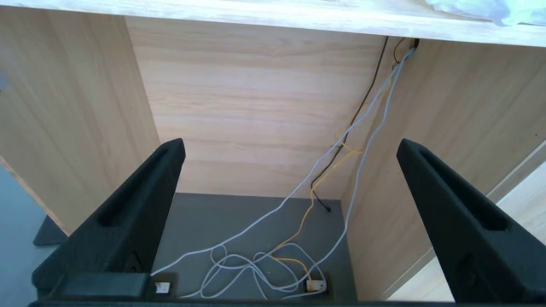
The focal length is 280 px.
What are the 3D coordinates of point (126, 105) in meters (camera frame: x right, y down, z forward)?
(-0.385, -0.147, 0.766)

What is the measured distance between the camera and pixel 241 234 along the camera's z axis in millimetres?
1127

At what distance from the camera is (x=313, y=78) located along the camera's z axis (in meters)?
0.848

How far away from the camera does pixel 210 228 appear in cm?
113.2

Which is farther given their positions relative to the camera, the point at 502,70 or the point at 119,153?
the point at 119,153

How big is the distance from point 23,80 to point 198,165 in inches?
27.17

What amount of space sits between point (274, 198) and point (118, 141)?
0.677 meters

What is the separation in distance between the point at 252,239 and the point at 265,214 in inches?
4.68

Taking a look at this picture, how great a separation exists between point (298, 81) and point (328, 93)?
102 mm

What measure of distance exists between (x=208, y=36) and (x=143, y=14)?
55.9cm

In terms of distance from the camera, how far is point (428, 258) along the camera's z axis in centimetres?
64.1

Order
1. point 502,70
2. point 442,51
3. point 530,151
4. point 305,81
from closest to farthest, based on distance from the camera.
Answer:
point 530,151 < point 502,70 < point 442,51 < point 305,81

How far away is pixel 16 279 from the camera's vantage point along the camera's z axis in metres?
1.016

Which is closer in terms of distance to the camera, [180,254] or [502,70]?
[502,70]

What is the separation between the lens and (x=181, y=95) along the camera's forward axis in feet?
2.921

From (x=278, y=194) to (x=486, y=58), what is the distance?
867 mm

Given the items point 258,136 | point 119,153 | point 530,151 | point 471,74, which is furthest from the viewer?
point 258,136

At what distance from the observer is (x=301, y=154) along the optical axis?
1.069m

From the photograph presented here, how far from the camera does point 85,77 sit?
23.28 inches

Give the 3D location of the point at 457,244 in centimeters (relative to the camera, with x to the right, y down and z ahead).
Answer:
(5.9, 2.7, 9.3)

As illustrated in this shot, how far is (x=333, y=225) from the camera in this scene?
117.2 cm

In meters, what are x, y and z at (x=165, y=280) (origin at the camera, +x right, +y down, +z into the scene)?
(-0.368, 0.415, 1.006)

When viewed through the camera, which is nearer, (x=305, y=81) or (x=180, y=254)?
(x=305, y=81)
